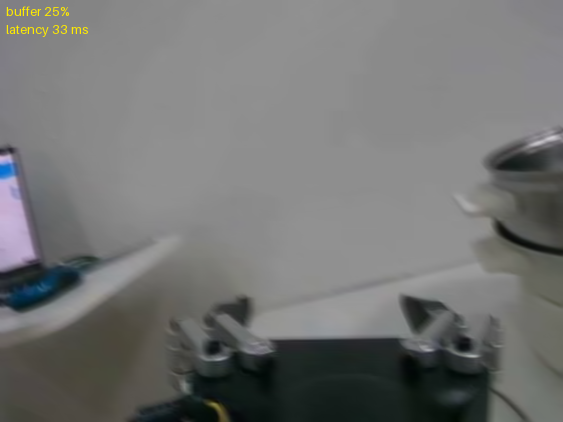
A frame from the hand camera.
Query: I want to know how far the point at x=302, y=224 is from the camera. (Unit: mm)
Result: It's roughly 724 mm from the lens.
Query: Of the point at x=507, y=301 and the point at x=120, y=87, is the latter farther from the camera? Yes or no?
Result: yes
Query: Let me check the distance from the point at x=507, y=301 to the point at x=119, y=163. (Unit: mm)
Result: They're about 723 mm apart.
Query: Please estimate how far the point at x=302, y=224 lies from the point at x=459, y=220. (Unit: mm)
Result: Somewhere around 291 mm.
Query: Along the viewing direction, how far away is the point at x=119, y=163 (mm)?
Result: Somewhere near 766 mm.
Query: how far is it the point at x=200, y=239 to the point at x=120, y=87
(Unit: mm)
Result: Just about 324 mm.
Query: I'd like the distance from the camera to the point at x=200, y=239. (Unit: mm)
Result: 768 mm, roughly.
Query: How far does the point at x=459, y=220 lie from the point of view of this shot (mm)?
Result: Roughly 669 mm from the viewpoint.
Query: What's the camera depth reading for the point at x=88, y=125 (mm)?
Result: The camera is 762 mm from the point at x=88, y=125.
